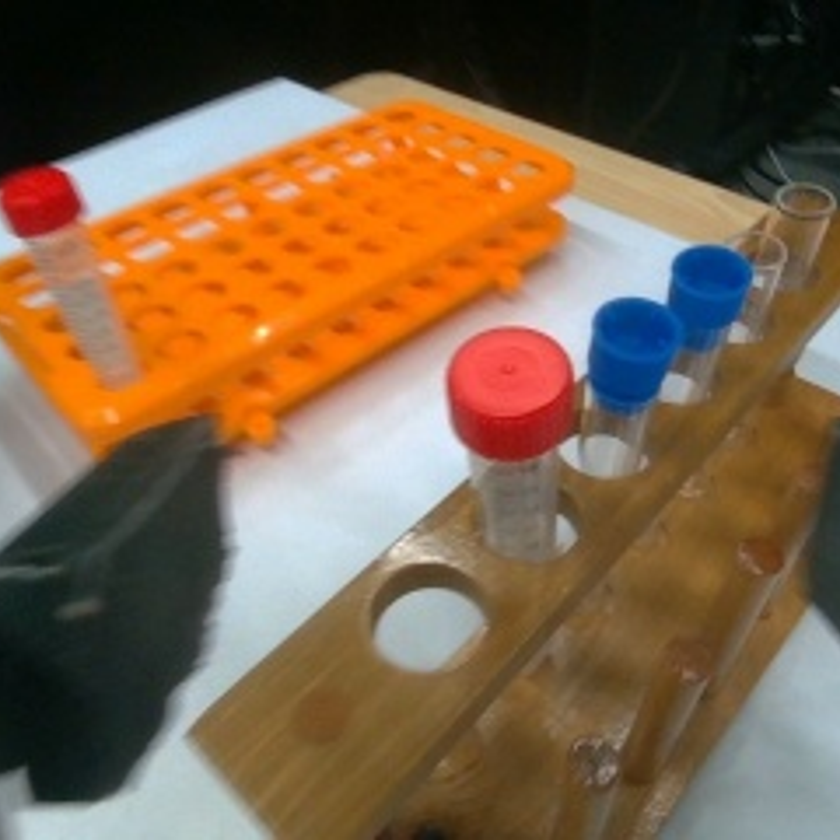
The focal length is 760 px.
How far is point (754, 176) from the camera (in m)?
1.711
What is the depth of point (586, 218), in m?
0.408
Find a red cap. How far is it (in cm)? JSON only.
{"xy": [509, 376], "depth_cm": 12.2}
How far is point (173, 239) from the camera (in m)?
0.319
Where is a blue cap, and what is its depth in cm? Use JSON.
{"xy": [635, 327], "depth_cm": 14.3}
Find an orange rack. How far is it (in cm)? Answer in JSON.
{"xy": [295, 260], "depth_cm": 30.3}
